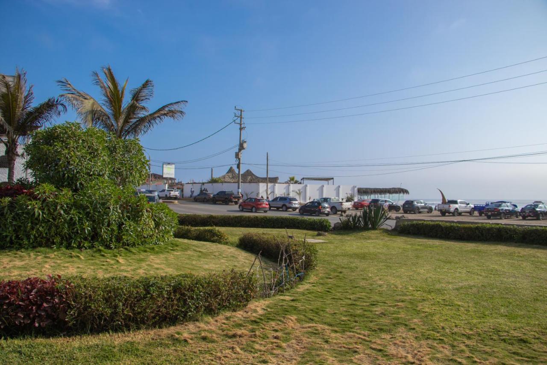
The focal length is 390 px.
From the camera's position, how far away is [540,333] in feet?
17.2

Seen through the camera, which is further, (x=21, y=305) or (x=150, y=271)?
(x=150, y=271)

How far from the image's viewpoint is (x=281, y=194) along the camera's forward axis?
5603cm

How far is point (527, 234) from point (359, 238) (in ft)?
20.4

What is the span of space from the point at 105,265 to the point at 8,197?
2.69 m

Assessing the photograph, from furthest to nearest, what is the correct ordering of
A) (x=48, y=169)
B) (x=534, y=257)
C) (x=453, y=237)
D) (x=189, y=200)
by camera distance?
(x=189, y=200)
(x=453, y=237)
(x=534, y=257)
(x=48, y=169)

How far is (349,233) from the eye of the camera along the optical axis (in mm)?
18109

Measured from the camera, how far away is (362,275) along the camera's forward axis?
931 cm

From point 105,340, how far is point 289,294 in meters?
3.46

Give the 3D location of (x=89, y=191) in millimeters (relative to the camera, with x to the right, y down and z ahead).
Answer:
(-4100, 200, 8648)

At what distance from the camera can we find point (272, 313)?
5.99m

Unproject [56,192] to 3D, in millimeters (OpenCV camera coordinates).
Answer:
(-4714, 213, 8398)

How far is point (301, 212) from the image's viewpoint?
37750 millimetres

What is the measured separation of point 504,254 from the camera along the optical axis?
1236cm

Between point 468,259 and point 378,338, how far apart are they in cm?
762

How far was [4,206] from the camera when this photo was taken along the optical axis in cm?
798

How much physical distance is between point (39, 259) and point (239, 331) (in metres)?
4.72

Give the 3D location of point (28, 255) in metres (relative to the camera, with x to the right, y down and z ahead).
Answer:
(-4.83, 1.44, 7.64)

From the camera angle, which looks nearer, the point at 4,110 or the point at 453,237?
the point at 4,110

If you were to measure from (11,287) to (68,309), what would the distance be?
74 cm

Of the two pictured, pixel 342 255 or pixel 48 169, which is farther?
pixel 342 255

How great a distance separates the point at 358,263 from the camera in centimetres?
1082

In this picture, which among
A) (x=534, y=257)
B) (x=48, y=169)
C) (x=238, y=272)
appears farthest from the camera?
(x=534, y=257)
